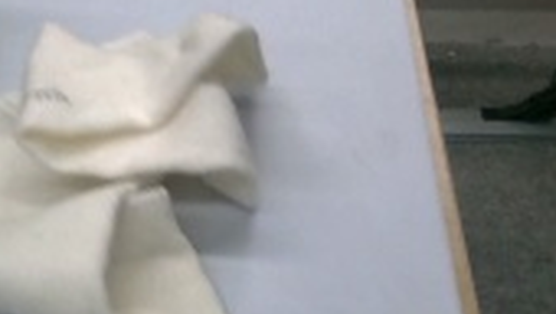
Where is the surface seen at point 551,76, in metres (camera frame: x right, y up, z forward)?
(0.560, 0.163, 1.538)

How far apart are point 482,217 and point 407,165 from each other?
3.372ft

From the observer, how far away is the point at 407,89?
264 millimetres

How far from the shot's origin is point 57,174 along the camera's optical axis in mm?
223

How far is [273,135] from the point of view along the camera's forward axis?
0.244 meters

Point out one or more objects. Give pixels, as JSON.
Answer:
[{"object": "white cloths", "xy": [93, 197]}]

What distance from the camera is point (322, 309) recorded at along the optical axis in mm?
184

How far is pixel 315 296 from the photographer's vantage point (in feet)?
0.615

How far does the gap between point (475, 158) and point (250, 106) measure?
1129 millimetres

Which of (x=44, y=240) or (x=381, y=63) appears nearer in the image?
(x=44, y=240)

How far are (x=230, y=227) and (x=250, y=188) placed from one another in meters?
0.014

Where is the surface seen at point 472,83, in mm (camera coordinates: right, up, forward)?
(401, 151, 1537)

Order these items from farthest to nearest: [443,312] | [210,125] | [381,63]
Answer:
[381,63] → [210,125] → [443,312]

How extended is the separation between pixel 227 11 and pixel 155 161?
12.2cm

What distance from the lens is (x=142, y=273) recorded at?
7.56 inches

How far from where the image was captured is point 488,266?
1.122 meters

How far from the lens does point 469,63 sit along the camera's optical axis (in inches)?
63.01

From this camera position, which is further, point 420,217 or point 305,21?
point 305,21
